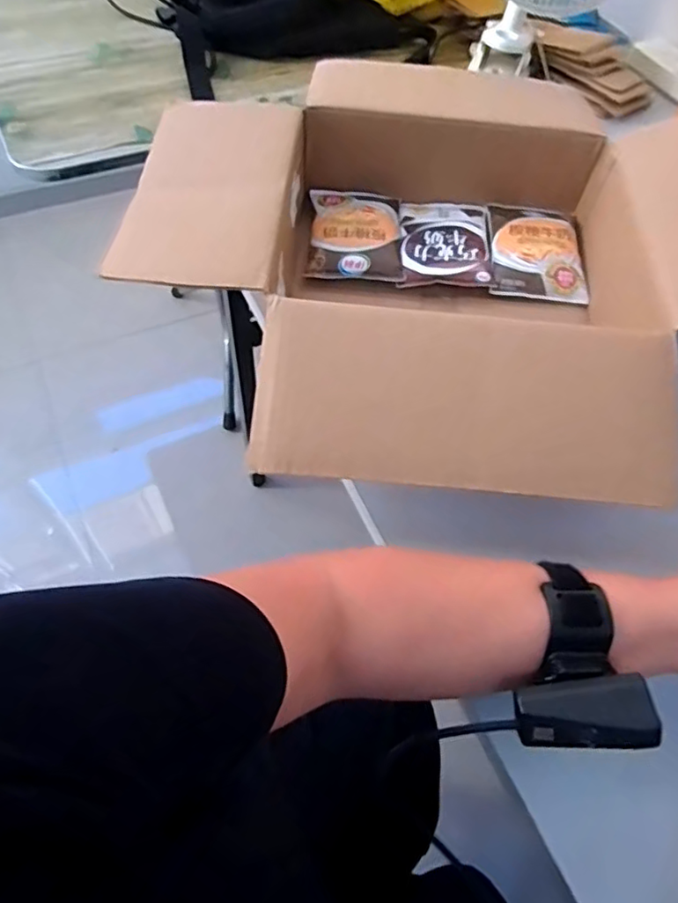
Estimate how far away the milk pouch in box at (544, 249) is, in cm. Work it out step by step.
Opposite edges: (488, 286), (587, 286)
Real size: about 10.5 cm
Size in the image = 587 - 488 = 99 px
Focal length: about 580 px
Distance = focal length * real size / size in the image = 580 * 10.5 / 99 = 61.5 cm
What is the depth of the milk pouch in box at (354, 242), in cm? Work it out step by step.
Opposite edges: (310, 236), (402, 236)
Real size: about 9.7 cm
Size in the image = 402 - 310 = 92 px
Distance = focal length * real size / size in the image = 580 * 9.7 / 92 = 61.2 cm
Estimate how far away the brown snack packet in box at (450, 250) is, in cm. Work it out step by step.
Opposite edges: (400, 245), (489, 245)
Real size: about 9.3 cm
Size in the image = 489 - 400 = 89 px
Distance = focal length * real size / size in the image = 580 * 9.3 / 89 = 60.6 cm
